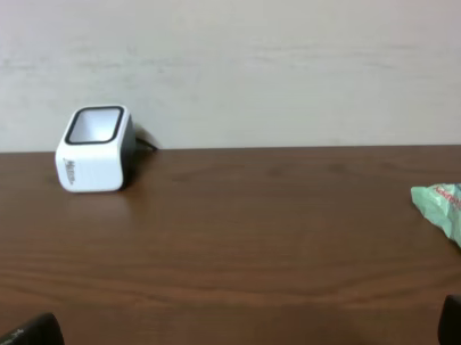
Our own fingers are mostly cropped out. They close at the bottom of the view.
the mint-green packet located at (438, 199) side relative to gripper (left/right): Right
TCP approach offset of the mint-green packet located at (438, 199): 29.7 centimetres
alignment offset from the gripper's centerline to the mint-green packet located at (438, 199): Right by 21.3 centimetres, down by 9.2 centimetres
